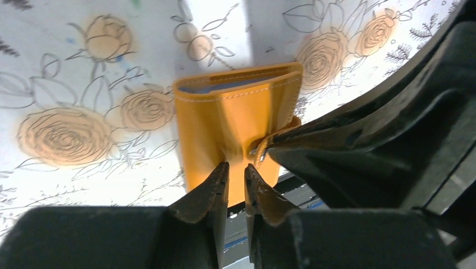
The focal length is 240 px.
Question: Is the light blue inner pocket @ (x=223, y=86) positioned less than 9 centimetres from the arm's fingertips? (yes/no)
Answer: yes

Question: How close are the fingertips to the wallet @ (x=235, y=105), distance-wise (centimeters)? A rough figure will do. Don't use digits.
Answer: four centimetres

